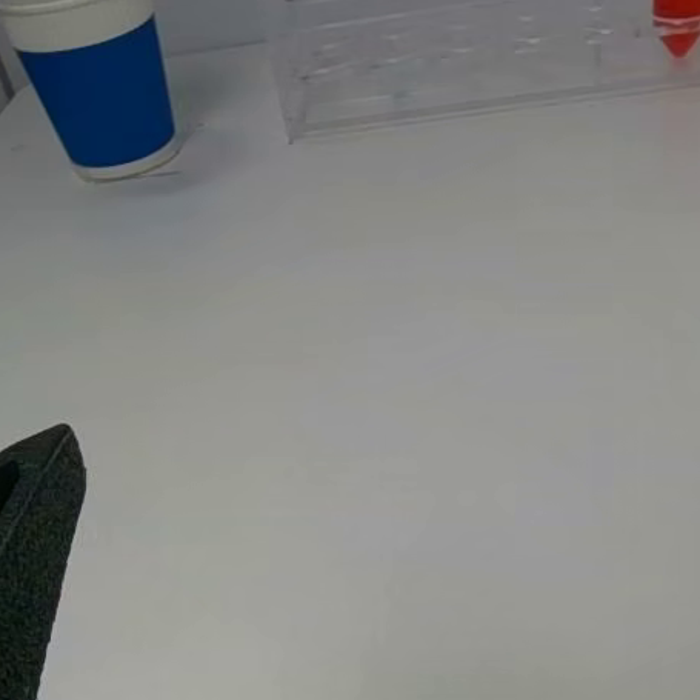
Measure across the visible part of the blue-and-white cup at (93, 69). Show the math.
Actual size ≈ 6.7 cm
Edge pixels: (31, 80), (161, 58)
Size in the image = √((161 − 31)² + (80 − 58)²) = 132 px
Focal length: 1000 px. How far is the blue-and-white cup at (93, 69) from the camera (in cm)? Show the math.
Distance = focal length × actual size ÷ size in the image = 1000 × 6.7 ÷ 132 = 50.8 cm
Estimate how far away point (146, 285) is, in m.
0.443
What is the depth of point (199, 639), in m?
0.288
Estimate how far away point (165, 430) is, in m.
0.363
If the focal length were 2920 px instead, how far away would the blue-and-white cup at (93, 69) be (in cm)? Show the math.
Distance = focal length × actual size ÷ size in the image = 2920 × 6.7 ÷ 132 = 148.2 cm
